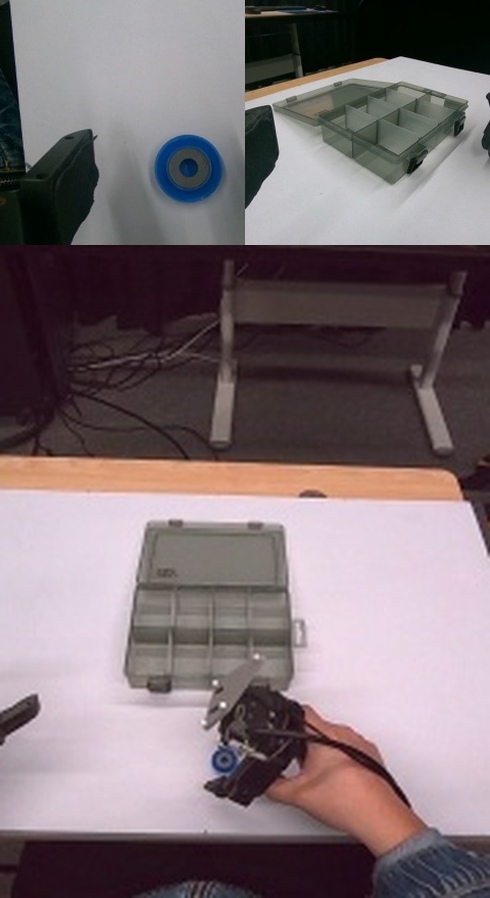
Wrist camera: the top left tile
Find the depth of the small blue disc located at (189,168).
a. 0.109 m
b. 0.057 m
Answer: a
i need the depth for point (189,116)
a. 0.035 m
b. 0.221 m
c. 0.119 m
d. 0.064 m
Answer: c
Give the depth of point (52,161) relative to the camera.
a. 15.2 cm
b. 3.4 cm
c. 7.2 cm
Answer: c
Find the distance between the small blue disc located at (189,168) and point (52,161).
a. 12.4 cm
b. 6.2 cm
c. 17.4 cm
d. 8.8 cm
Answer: b
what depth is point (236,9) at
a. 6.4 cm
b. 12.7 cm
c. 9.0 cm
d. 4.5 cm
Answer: b
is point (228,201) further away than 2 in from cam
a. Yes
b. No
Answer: a
